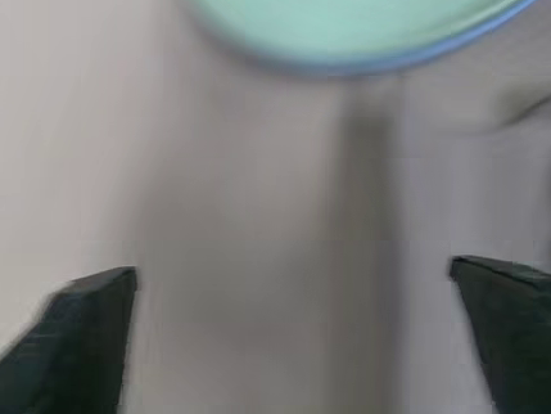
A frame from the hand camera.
larger camera distance the surface at <260, 70> or the surface at <87, 319> - the surface at <260, 70>
depth reading for the surface at <484, 355> - 9.5 centimeters
larger camera distance the surface at <441, 54> or the surface at <546, 205> - the surface at <441, 54>
the surface at <260, 70> distance from the surface at <87, 319> - 20.2 centimeters
lens-to-surface at <528, 211> distance - 19.0 centimeters
the surface at <491, 125> z-depth - 20.7 centimeters
